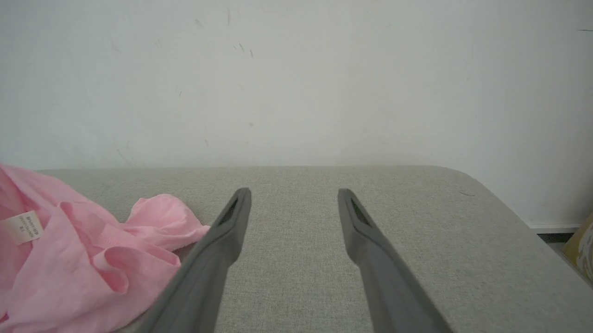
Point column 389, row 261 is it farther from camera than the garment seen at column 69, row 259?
no
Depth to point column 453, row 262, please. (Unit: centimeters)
Depth: 24.6 centimeters.
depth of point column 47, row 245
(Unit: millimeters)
Approximately 172 millimeters.
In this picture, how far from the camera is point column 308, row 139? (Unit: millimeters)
568 millimeters, roughly.
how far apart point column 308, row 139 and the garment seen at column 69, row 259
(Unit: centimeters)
Around 46.9 centimeters.
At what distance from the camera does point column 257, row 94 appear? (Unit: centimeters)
51.7 centimeters from the camera.
